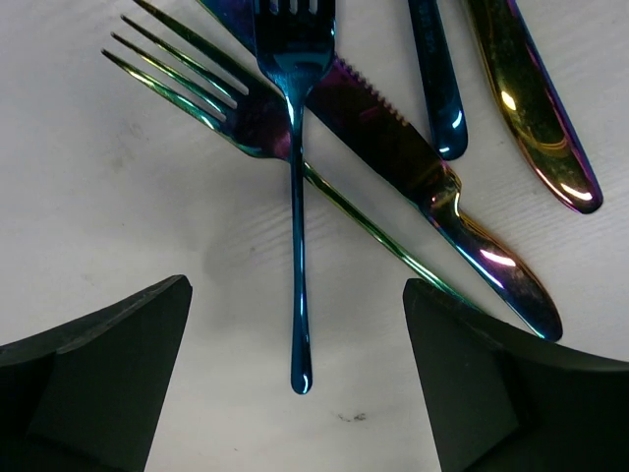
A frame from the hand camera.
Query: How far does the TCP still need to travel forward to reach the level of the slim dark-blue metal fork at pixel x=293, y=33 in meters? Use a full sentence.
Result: For the fingertips to be even with the slim dark-blue metal fork at pixel x=293, y=33, the arm must advance 0.04 m.
